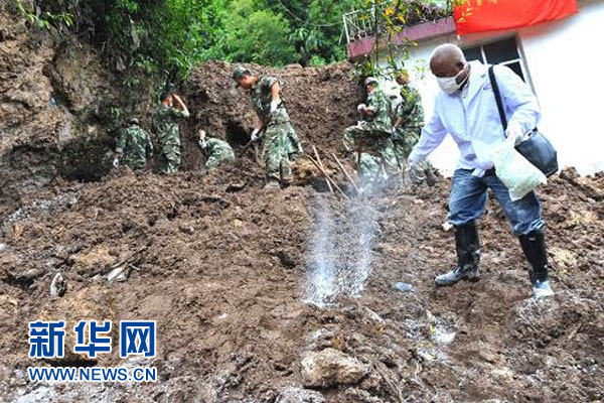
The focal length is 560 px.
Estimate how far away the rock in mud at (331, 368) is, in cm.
270.9
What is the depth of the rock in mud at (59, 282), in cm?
430.9
